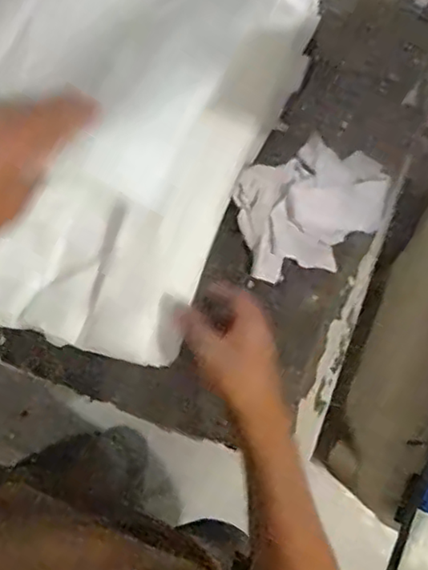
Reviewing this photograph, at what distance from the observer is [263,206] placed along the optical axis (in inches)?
24.63

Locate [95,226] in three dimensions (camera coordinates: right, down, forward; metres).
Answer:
(-0.115, -0.057, 0.587)

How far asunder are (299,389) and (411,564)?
18.4cm

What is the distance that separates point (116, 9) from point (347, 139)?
27.5cm

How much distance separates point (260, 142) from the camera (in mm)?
662

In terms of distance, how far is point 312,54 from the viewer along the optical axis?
0.70 metres

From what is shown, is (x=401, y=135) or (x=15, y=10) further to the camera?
(x=401, y=135)

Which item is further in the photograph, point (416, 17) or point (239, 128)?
point (416, 17)

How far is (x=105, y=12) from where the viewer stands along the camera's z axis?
587 millimetres

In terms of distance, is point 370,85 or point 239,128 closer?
point 239,128

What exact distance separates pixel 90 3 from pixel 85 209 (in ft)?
0.65

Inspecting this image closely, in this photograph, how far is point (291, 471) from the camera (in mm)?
448

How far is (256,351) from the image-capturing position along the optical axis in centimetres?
49.4

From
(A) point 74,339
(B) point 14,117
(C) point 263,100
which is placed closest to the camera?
(B) point 14,117

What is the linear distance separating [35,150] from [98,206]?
216mm

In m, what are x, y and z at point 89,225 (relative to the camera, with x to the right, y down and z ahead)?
(-0.121, -0.058, 0.587)

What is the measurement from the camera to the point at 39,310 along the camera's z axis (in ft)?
1.86

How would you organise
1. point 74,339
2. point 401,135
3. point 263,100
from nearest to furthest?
point 74,339 → point 263,100 → point 401,135

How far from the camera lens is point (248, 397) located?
473 mm

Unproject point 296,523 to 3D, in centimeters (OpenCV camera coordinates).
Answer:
(5.6, 16.5, 43.0)

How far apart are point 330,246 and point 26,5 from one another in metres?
0.38

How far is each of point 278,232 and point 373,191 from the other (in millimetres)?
103

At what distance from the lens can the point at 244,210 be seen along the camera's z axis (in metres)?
0.62
